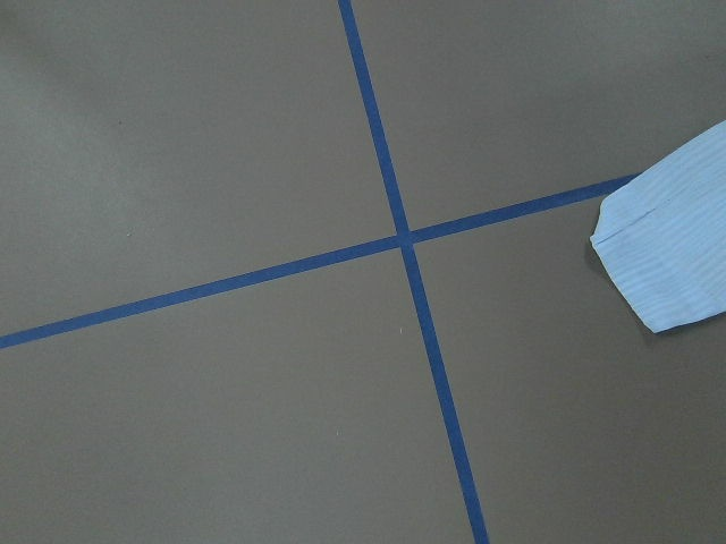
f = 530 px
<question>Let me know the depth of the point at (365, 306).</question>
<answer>40.4 cm</answer>
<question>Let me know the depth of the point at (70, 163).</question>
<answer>44.5 cm</answer>
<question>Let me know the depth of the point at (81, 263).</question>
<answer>43.3 cm</answer>
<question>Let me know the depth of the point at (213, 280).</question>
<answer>41.9 cm</answer>
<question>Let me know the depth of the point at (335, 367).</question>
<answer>40.0 cm</answer>
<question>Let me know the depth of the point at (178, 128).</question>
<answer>43.8 cm</answer>
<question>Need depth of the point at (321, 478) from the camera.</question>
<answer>39.1 cm</answer>
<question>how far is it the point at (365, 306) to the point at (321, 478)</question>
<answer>13.2 cm</answer>
